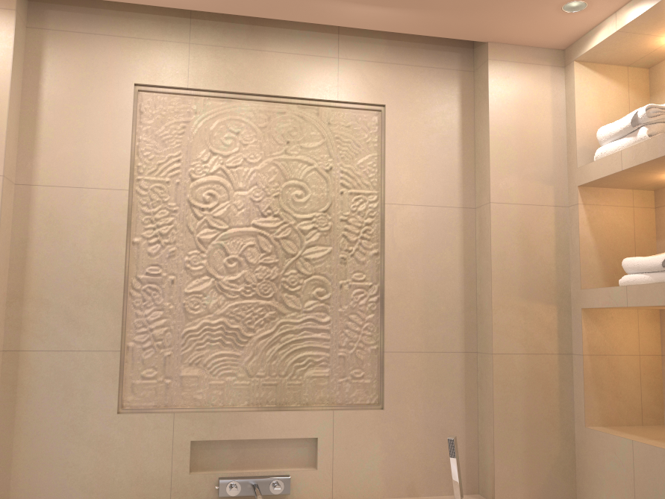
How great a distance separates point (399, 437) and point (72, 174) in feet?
5.61

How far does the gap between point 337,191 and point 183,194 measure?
2.14ft

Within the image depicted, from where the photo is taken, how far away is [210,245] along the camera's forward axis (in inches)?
108

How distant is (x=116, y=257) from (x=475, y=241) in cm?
153

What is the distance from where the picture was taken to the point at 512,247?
2.82m

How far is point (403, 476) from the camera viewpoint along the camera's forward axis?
9.10ft

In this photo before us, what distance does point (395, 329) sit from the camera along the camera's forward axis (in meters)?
2.83

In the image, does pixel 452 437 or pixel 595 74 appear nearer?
pixel 452 437

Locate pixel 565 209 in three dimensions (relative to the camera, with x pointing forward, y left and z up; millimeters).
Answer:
(2890, -1022, 174)

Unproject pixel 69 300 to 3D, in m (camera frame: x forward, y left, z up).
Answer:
(2.58, 1.02, -0.20)

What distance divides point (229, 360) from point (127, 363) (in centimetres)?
40

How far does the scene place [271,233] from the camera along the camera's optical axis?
2.80 metres

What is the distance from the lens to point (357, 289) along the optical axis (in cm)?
285

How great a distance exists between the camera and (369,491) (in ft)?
8.98

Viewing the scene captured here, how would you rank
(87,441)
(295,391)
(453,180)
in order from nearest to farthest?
(87,441) < (295,391) < (453,180)

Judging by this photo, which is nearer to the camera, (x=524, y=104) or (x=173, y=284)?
(x=173, y=284)

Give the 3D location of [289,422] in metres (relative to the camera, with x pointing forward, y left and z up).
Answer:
(2.70, 0.18, -0.70)

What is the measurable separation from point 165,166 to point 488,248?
1.40 m

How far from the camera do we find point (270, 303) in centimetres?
276

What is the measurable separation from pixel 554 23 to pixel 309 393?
1838 millimetres

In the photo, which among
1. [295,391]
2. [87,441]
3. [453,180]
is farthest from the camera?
[453,180]

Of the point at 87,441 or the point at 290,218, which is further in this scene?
the point at 290,218

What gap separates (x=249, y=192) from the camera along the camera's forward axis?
2.79m
